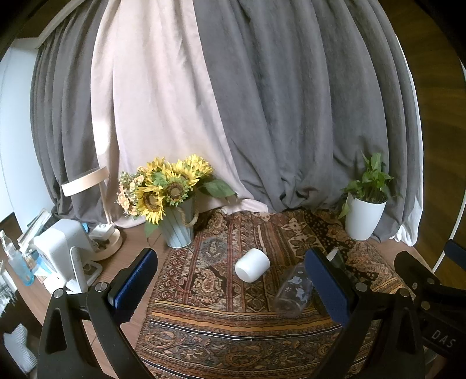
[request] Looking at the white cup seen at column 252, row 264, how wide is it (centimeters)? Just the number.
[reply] 8.6
